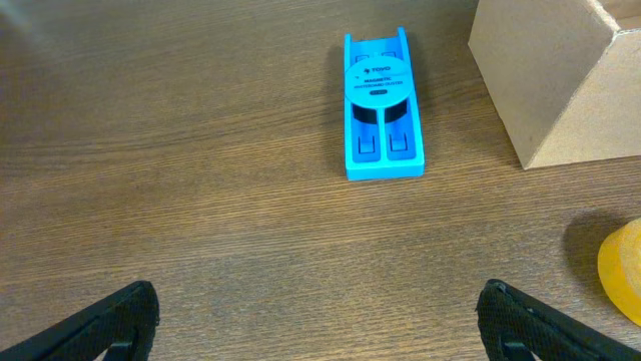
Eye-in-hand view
In this image, would the box at pixel (555, 48) be right or left of the blue magnetic whiteboard duster?
(A) right
(B) left
-> A
Toward the blue magnetic whiteboard duster in the image: is the box at pixel (555, 48) moved up or down?
(A) down
(B) up
-> A
Is the blue magnetic whiteboard duster narrow enough to fit between the fingers when they open to 8.9 cm?
(A) No
(B) Yes
-> B
